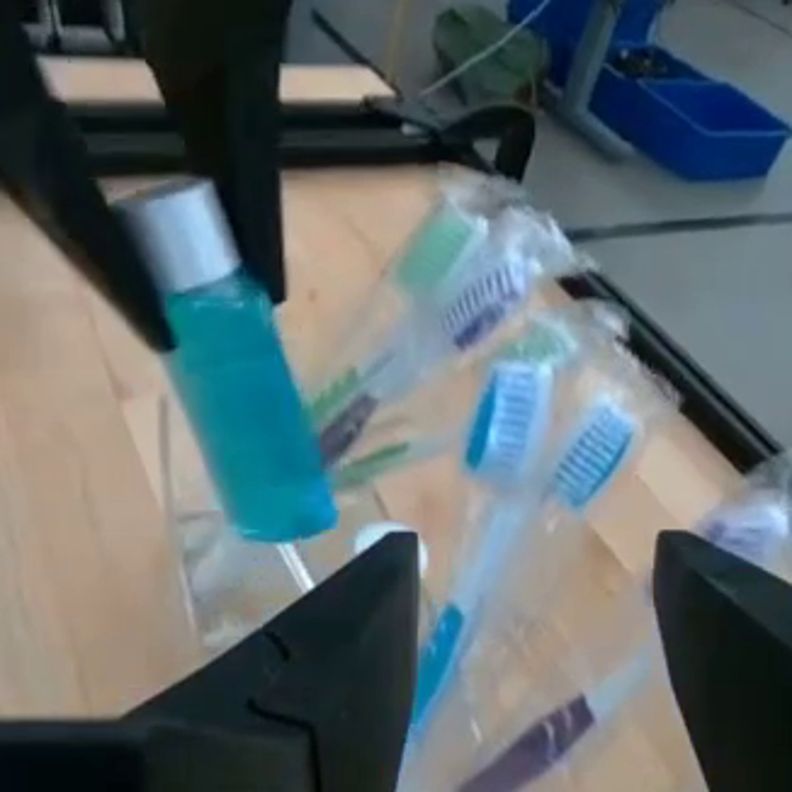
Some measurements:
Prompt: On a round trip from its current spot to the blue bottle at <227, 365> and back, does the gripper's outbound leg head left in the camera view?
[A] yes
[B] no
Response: A

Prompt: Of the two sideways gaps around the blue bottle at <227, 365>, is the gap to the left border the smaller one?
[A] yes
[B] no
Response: A

